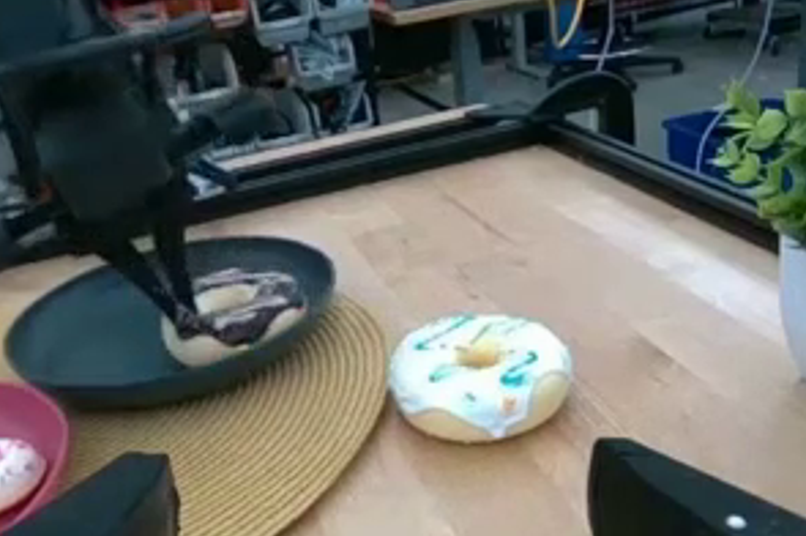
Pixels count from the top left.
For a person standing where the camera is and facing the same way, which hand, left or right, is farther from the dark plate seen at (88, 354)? Right.
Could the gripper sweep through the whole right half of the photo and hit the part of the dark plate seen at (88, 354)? No.
